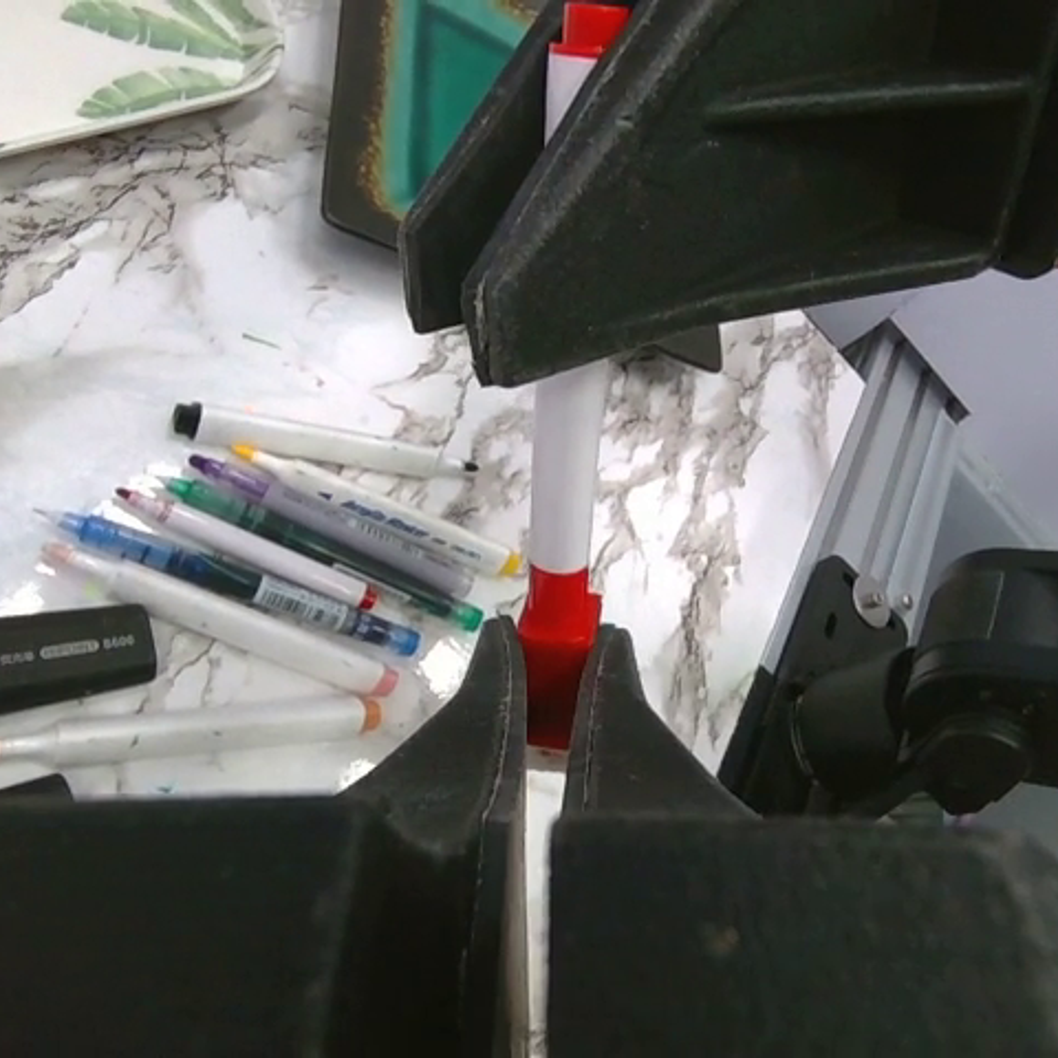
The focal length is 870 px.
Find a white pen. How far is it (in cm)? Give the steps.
Location: (285, 644)
Edge pixels: (45, 553), (396, 685)
Span in pixels = sqrt((396 - 45)^2 + (685 - 553)^2) = 375 px
Real span ≈ 11.1 cm
Distance = focal length * real span / span in pixels = 870 * 11.1 / 375 = 25.8 cm
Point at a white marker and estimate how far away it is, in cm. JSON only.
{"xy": [139, 737], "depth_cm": 24.1}
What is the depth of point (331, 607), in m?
0.289
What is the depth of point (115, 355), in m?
0.282
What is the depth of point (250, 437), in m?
0.296
